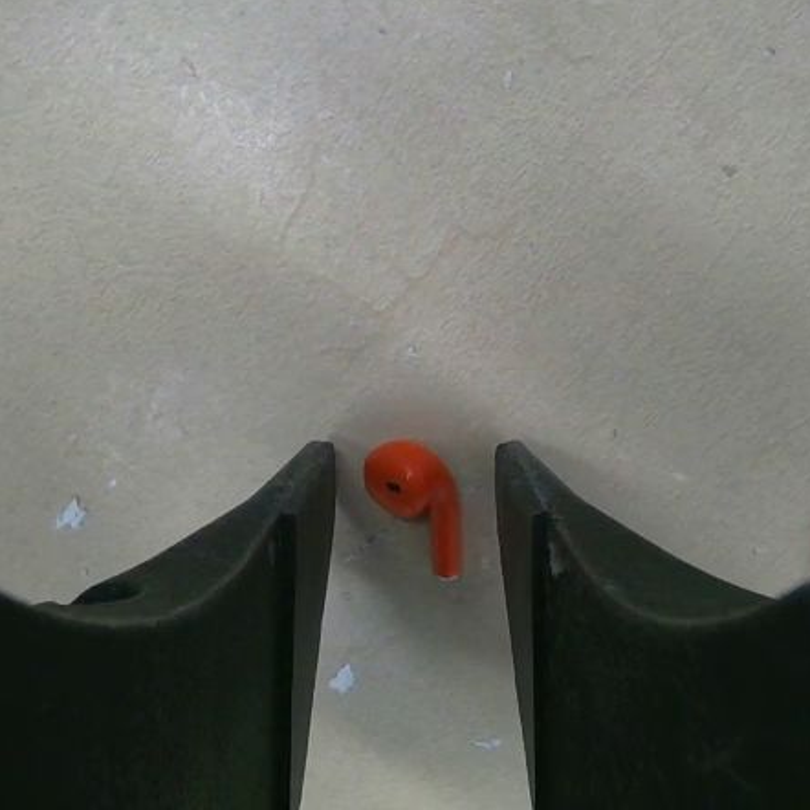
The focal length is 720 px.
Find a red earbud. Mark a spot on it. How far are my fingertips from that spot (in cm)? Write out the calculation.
Where the fingertips would meet: pixel (415, 456), depth ≈ 15.0 cm
Red earbud: pixel (405, 475), depth ≈ 14.4 cm
Forward = object depth − fingertip depth = 14.4 − 15.0 = -0.6 cm
Right of the fingertips ≈ -0.2 cm
Down from the fingertips ≈ 0.3 cm
Straight-line distance = √(forward² + right² + down²) = √((-0.6)² + (-0.2)² + 0.3²) = 0.7 cm
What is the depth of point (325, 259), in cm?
14.6
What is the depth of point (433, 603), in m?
0.160
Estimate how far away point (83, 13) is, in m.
0.138
